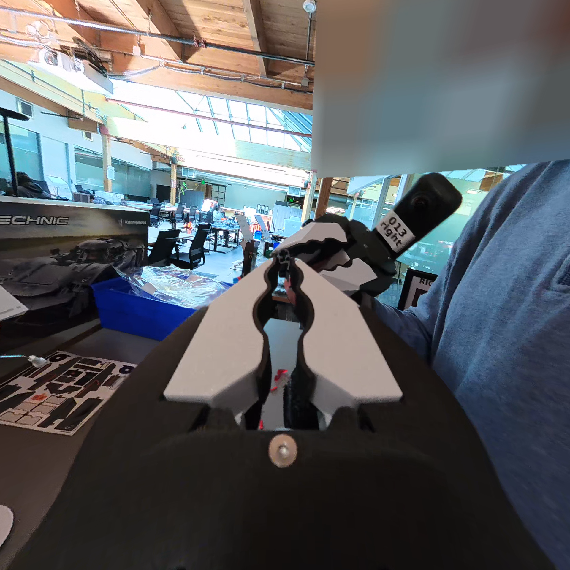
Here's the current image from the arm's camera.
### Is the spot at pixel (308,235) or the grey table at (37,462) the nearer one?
The spot at pixel (308,235) is closer.

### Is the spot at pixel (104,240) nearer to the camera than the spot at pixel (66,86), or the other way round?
The nearer one is the spot at pixel (104,240).

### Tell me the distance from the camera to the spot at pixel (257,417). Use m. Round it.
0.38m, roughly.

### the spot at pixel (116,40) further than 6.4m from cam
no

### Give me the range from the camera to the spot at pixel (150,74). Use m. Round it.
Its depth is about 3.65m.

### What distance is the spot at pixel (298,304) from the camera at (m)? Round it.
Estimated at 0.11m.

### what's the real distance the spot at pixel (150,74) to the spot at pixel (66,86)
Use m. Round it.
That's roughly 2.90m.

